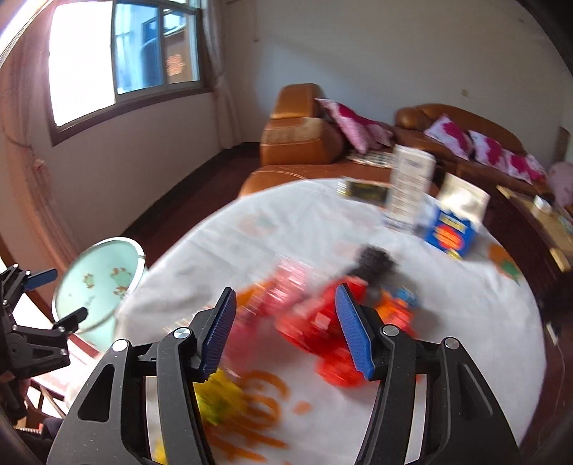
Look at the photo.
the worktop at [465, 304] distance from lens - 7.9 inches
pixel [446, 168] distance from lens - 55.8 inches
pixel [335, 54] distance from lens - 71.1 inches
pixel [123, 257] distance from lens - 14.4 inches
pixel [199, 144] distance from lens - 79.5 inches
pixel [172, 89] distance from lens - 58.3 inches
